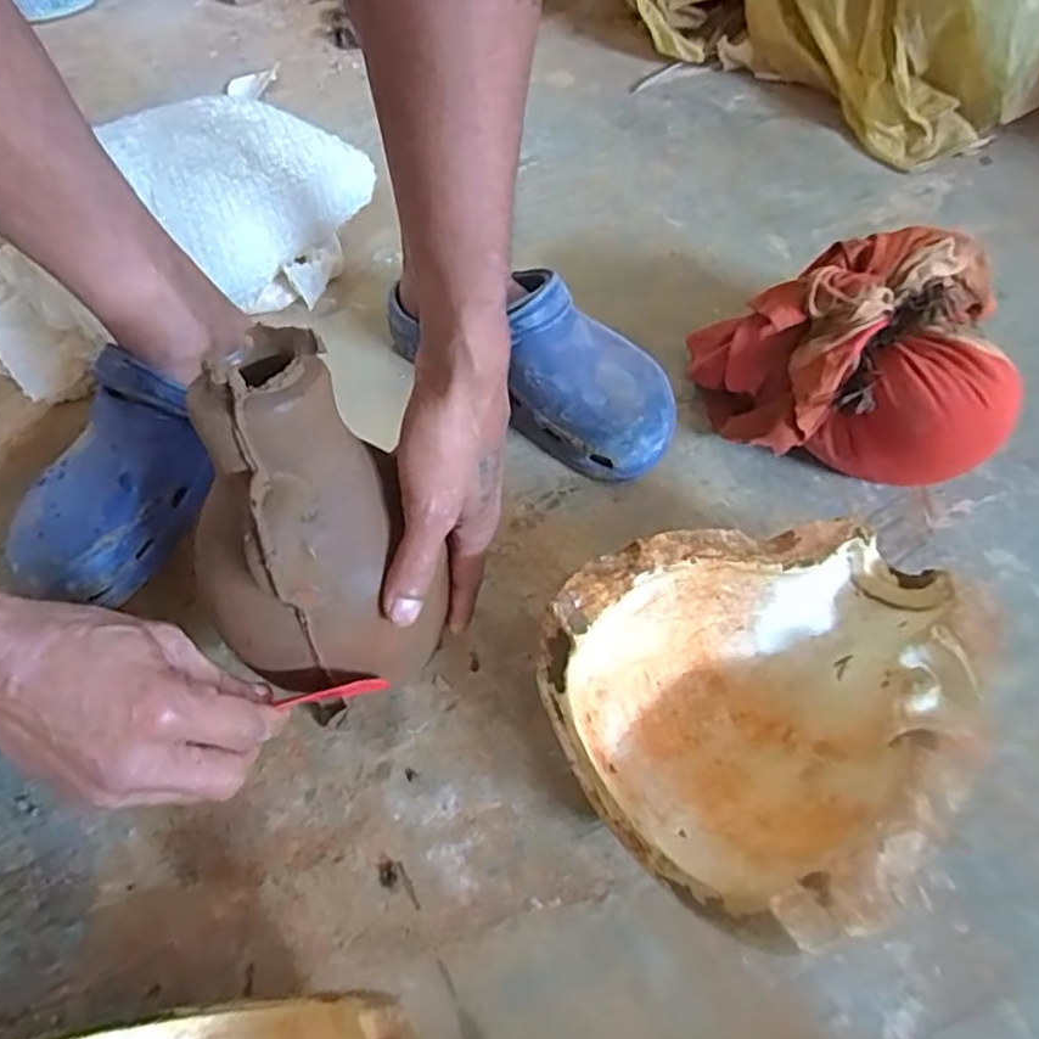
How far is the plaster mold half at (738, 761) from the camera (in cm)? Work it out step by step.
Opposite edges: (536, 686), (988, 686)
Physical size: about 24.5 cm
Size in the image = 988 - 536 = 452 px
Focal length: about 710 px
Distance from the camera = focal length * physical size / size in the image = 710 * 24.5 / 452 = 38.5 cm
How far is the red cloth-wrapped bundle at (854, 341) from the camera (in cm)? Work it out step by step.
Opposite edges: (688, 371), (1018, 371)
Physical size: about 23.6 cm
Size in the image = 1018 - 688 = 330 px
Distance from the camera = focal length * physical size / size in the image = 710 * 23.6 / 330 = 50.8 cm
